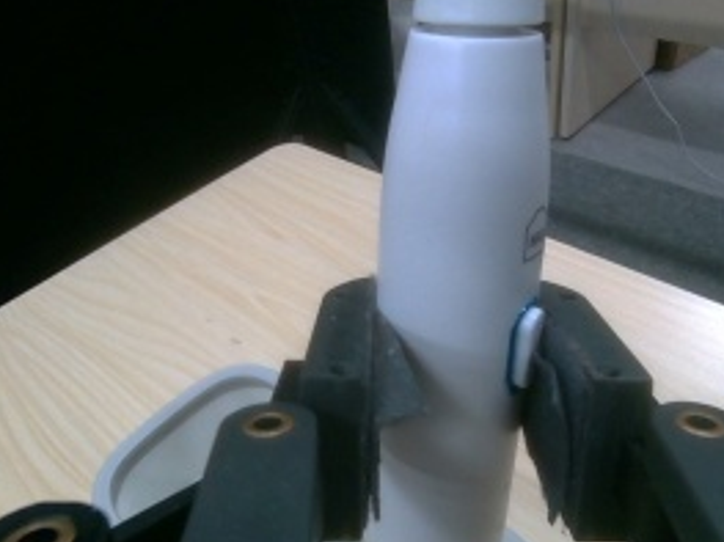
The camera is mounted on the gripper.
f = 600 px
| the surface at x=15, y=246 depth (cm) | 89 |
| Euclidean distance the small blue-edged button at pixel x=524, y=345 to the surface at x=706, y=136 (cm) | 190 |
| est. distance the surface at x=518, y=394 to the surface at x=582, y=42 (cm) | 175 |
| the small blue-edged button at pixel x=524, y=345 z distance from camera (cm) | 9 |
